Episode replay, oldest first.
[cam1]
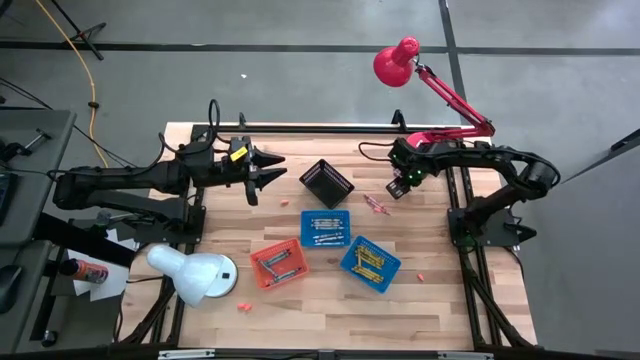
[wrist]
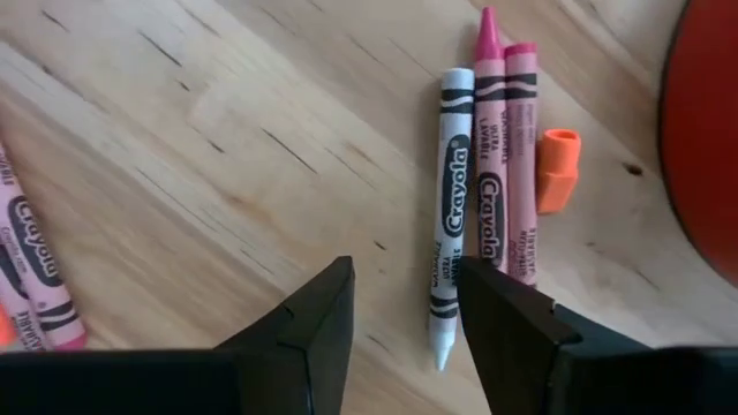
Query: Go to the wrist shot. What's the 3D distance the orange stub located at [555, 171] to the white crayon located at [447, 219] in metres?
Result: 0.033
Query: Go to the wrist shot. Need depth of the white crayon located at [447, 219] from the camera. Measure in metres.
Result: 0.108
